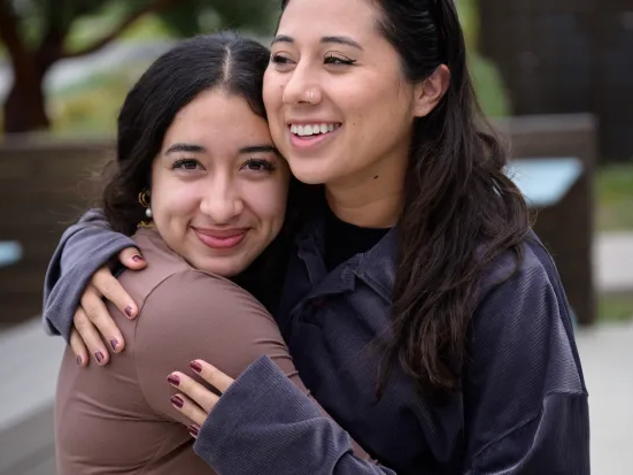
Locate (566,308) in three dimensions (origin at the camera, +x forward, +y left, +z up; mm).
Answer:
(1705, -369, -105)

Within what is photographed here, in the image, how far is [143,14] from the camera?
25.5 ft

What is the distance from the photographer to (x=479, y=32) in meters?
10.9

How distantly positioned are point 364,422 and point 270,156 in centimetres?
46

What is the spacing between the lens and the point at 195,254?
6.14 feet

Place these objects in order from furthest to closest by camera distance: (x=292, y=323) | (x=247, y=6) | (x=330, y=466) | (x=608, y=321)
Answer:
1. (x=247, y=6)
2. (x=608, y=321)
3. (x=292, y=323)
4. (x=330, y=466)

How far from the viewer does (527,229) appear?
1.70 m

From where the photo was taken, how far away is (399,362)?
1661mm

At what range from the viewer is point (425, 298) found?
1.67 metres

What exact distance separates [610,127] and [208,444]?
388 inches

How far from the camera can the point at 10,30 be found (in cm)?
759

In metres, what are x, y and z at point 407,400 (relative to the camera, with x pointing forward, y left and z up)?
(1.67, -0.13, -0.24)

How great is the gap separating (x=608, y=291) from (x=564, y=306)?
5167 mm

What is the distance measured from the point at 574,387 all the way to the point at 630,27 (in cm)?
979

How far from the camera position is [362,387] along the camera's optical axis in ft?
5.57

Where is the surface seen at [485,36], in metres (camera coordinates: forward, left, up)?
(10.93, -1.60, 1.90)

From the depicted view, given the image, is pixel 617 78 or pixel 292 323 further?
pixel 617 78

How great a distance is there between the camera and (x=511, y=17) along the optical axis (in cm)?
1089

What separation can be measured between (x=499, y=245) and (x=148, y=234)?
2.00ft

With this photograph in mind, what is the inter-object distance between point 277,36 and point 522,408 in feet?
2.23

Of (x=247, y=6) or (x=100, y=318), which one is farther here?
(x=247, y=6)

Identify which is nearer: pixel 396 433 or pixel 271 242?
pixel 396 433

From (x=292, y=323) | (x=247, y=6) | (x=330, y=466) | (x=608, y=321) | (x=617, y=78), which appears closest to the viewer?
(x=330, y=466)
